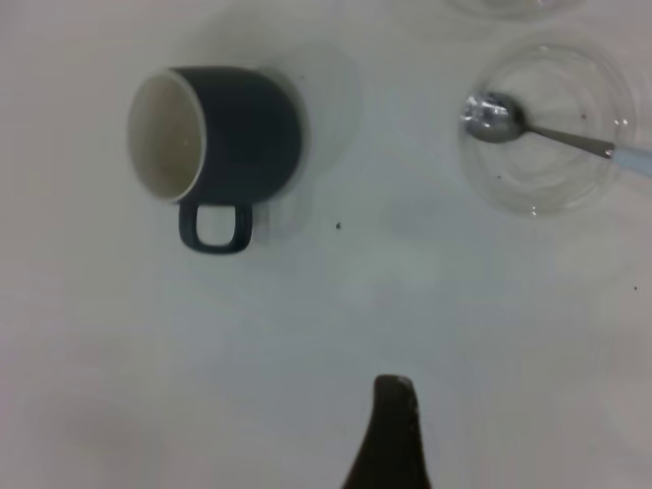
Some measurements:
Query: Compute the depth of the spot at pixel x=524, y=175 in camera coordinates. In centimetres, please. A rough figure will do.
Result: ~33 cm
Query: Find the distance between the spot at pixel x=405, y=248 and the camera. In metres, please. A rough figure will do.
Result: ~0.38 m
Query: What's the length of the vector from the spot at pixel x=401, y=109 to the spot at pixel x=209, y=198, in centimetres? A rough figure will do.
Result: ~13 cm
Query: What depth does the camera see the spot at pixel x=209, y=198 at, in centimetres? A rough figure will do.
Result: ~38 cm
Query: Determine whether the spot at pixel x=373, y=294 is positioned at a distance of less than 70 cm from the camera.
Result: yes
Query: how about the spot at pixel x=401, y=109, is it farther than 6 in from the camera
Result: yes
